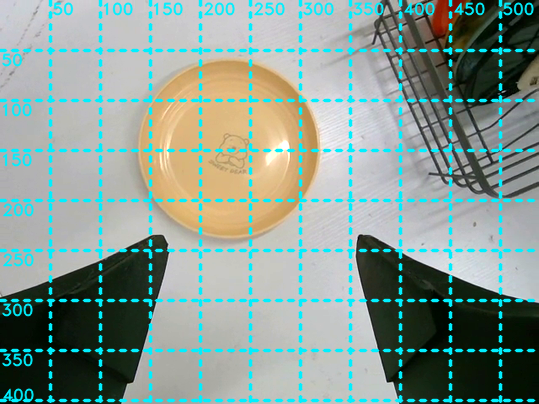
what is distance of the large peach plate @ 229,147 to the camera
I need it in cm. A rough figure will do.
around 38 cm
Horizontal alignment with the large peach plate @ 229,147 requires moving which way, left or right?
left
